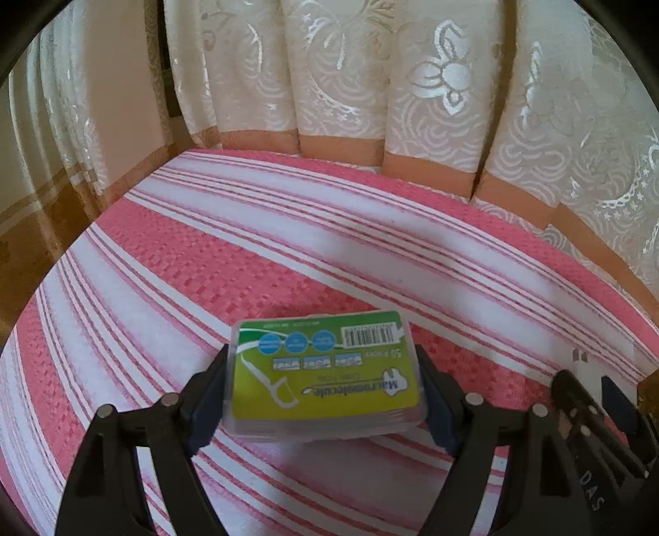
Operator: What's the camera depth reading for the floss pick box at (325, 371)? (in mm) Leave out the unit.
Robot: 89
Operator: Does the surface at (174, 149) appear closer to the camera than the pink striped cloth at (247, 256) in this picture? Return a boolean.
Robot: False
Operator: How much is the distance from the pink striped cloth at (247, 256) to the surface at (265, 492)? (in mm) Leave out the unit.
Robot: 142
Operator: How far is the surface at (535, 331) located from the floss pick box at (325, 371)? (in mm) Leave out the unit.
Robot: 152
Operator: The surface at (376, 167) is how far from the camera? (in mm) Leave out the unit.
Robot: 236
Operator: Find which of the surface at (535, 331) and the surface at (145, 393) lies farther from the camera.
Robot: surface at (535, 331)
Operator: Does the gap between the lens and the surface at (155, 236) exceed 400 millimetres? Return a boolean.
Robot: False
